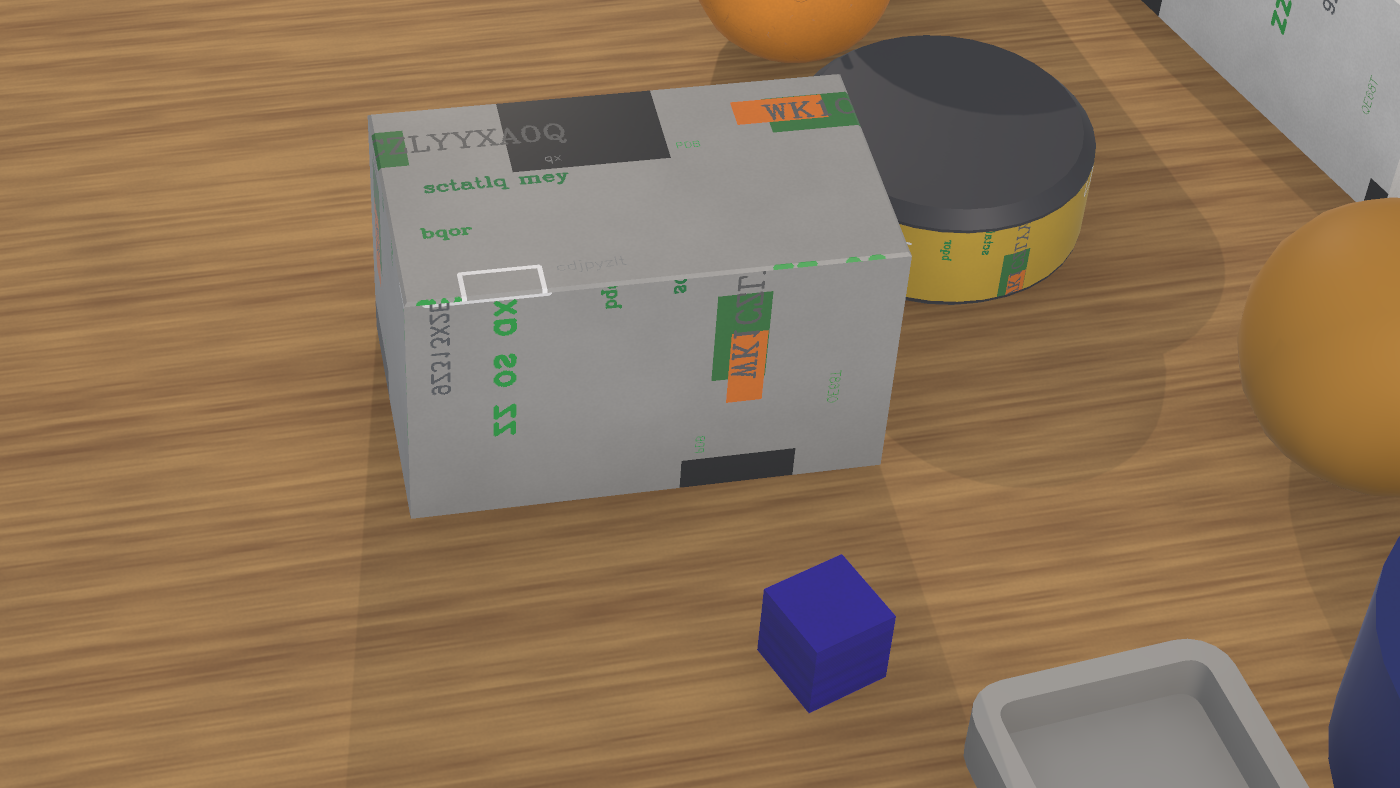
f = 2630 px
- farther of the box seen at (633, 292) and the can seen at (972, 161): can
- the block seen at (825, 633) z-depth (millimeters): 614
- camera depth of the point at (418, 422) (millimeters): 638
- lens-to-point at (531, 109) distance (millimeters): 663
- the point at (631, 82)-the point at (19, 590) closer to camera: point at (19, 590)
